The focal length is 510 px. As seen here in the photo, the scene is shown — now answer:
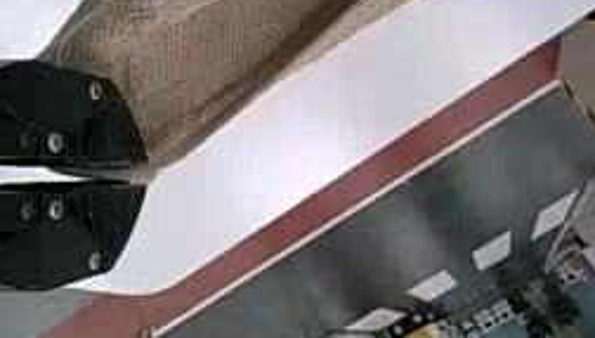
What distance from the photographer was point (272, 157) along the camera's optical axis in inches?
17.04

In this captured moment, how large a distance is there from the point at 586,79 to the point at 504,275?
27.496ft

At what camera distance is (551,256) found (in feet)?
37.86

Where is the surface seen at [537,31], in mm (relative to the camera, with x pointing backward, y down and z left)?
(-460, -125, -219)

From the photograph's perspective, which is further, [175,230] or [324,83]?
[175,230]

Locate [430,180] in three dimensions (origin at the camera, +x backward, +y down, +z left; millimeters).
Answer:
(-3281, 76, -862)

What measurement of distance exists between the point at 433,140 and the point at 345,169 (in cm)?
232.9

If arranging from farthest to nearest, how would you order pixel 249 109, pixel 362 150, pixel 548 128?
pixel 548 128
pixel 362 150
pixel 249 109

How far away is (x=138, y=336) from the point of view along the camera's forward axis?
3.20m

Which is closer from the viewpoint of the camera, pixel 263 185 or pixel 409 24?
pixel 409 24

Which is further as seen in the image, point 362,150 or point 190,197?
point 362,150

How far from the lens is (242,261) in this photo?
292.1 cm

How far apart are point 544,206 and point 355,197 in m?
4.05

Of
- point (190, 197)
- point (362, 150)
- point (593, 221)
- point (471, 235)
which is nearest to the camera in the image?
point (190, 197)

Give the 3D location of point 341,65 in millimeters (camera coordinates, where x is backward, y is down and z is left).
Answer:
(-372, -76, -32)

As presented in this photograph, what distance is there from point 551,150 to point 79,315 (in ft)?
11.58

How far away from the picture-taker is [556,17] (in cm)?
45.3

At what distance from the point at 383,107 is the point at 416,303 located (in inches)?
304.94

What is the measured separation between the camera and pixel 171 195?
1.344ft

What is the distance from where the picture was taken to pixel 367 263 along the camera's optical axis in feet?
14.16

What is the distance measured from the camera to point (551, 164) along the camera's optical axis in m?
4.40

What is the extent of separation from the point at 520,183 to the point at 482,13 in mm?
4436

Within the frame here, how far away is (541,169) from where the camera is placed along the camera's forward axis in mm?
4363
